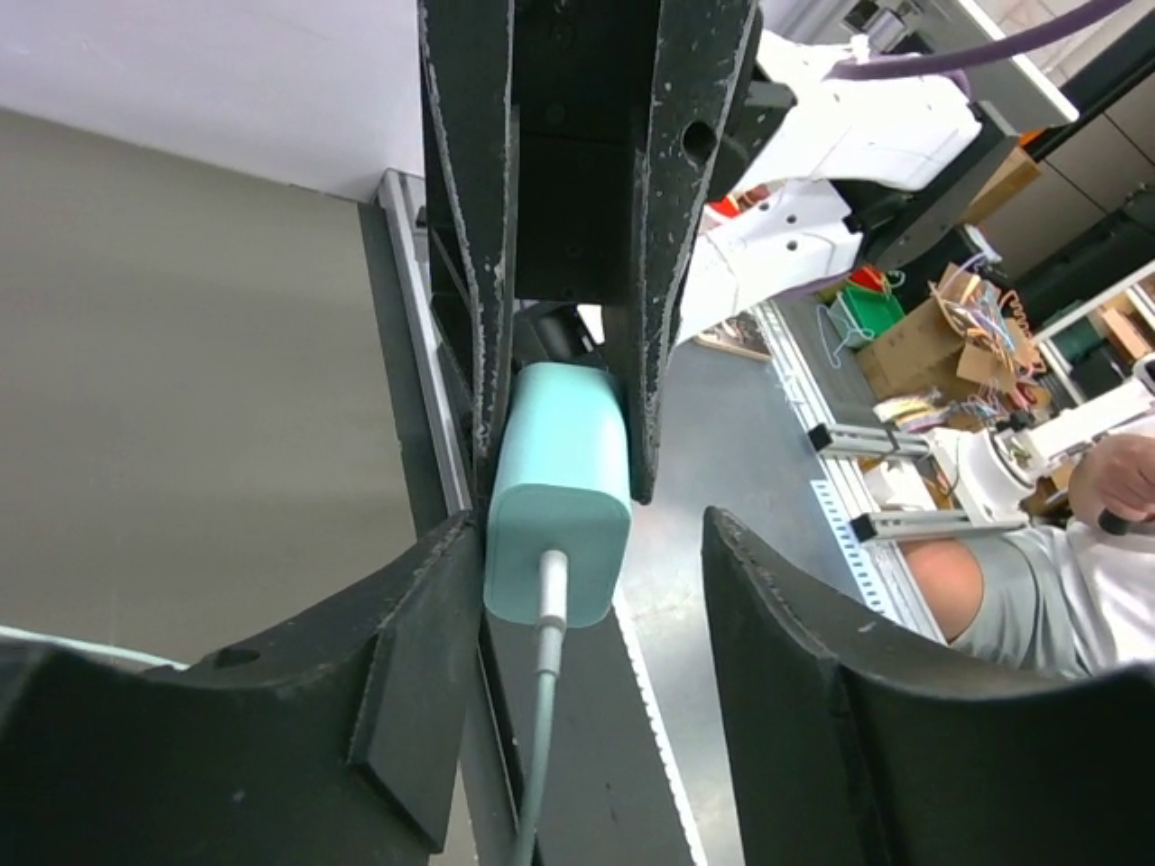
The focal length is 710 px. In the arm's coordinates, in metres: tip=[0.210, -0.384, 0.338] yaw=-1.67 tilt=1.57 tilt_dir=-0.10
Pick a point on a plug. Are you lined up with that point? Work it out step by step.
Plug: pixel (554, 497)
Spot straight below the gripper: (591, 524)
Error right in the image ≈ -0.016 m
Error up in the image ≈ -0.008 m (as if seen from straight overhead; perspective puts the point's pixel above the landing spot)
Image right, in the arm's axes = (cos(yaw), sin(yaw)) = (cos(-1.67), sin(-1.67)) = (-0.099, -0.995)
Image up, in the arm's axes = (-sin(yaw), cos(yaw)) = (0.995, -0.099)
Move = error right · image right + error up · image up = -0.016 · (-0.099, -0.995) + (-0.008) · (0.995, -0.099) = (-0.006, 0.017) m
Goal = tip + move = (0.210, -0.384) + (-0.006, 0.017) = (0.204, -0.367) m
Length of the move = √((-0.006)² + 0.017²) = 0.018 m
Lined up (within 0.02 m)? 0.018 < 0.02, so yes
